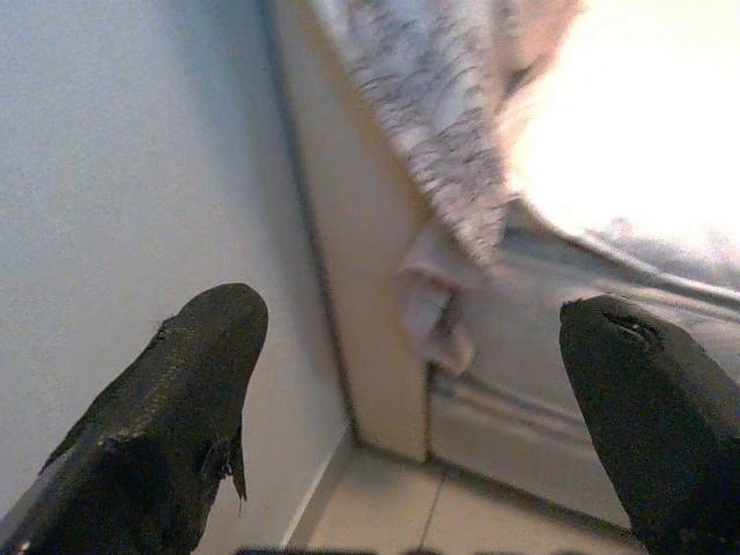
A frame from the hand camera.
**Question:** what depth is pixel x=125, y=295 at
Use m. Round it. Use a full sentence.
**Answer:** From the lens, pixel x=125, y=295 is about 0.34 metres away.

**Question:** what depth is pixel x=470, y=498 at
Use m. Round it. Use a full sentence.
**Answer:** From the lens, pixel x=470, y=498 is about 0.81 metres away.

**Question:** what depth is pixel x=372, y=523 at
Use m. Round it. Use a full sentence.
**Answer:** From the lens, pixel x=372, y=523 is about 0.79 metres away.

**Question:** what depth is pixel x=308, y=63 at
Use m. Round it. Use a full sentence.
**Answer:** From the lens, pixel x=308, y=63 is about 0.40 metres away.

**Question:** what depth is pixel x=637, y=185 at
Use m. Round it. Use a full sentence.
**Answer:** From the lens, pixel x=637, y=185 is about 0.48 metres away.

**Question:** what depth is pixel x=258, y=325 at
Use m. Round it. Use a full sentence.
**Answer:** From the lens, pixel x=258, y=325 is about 0.10 metres away.

